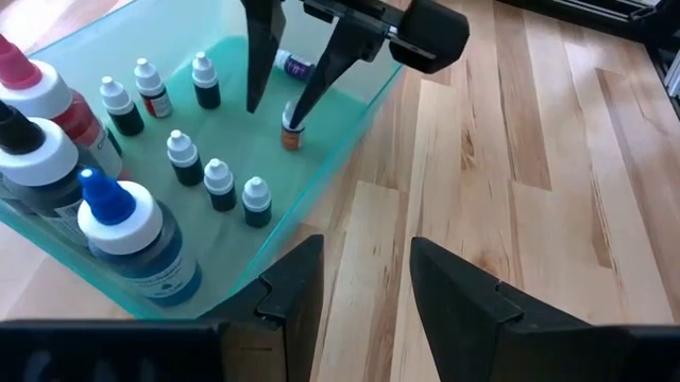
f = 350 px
> Someone who gets it wrong says the pink-capped bottle at (36, 91) is on which side of the gripper in the camera view, left or right?
right
> If the green tray at (235, 134) is the target, which direction of camera turn would correct the aim, right or left?
left
